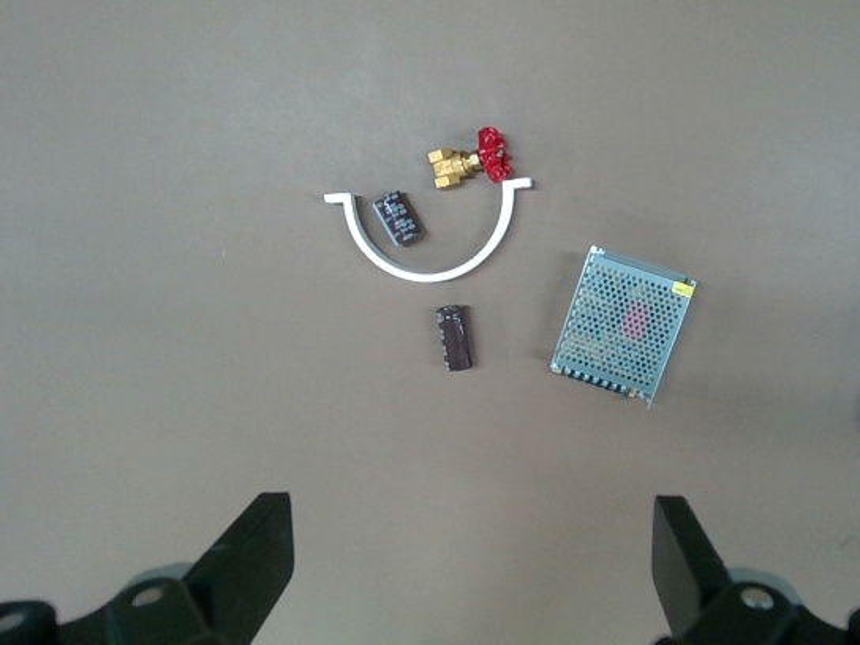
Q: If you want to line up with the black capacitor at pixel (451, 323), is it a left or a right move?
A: Pretty sure it's left.
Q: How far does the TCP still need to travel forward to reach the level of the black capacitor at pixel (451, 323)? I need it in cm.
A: Roughly 43.4 centimetres.
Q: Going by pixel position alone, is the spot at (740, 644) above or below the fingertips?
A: The spot at (740, 644) appears below the fingertips in the photo.
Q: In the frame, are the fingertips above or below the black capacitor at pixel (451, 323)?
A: The fingertips appear below the black capacitor at pixel (451, 323) in the frame.
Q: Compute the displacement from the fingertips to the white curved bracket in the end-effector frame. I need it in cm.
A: That's 1.0 centimetres to the right, 12.9 centimetres up and 42.0 centimetres forward.
